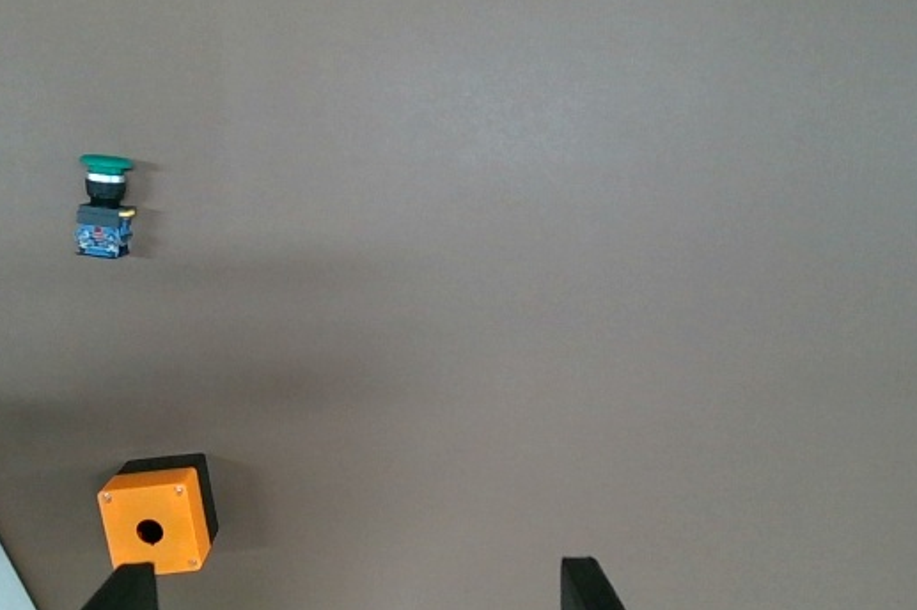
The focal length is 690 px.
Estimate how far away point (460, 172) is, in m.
0.561
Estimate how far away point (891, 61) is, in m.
0.549
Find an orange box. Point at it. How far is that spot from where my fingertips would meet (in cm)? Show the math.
Where the fingertips would meet: pixel (359, 571), depth ≈ 16.4 cm
Orange box: pixel (155, 513), depth ≈ 55.1 cm
Ahead = object depth - fingertip depth = 55.1 - 16.4 = 38.7 cm
Right of the fingertips ≈ -19.0 cm
Down from the fingertips ≈ 9.5 cm
Total distance = √(ahead² + right² + down²) = √(38.7² + (-19.0)² + 9.5²) = 44.1 cm
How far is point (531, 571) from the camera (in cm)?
64.0
